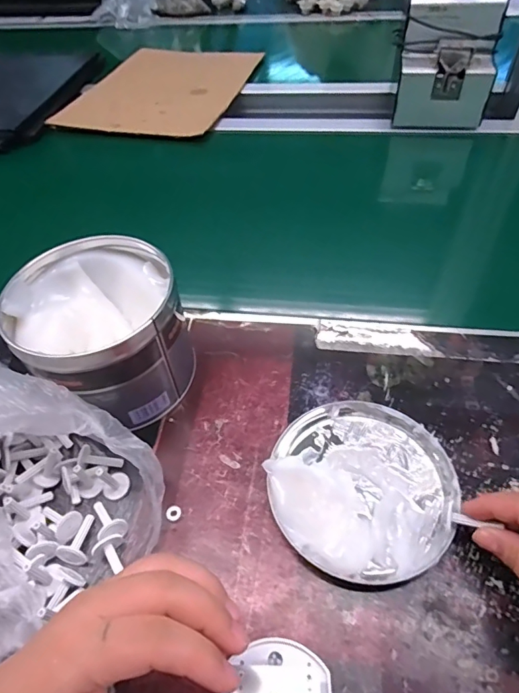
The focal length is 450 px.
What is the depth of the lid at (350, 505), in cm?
31.7
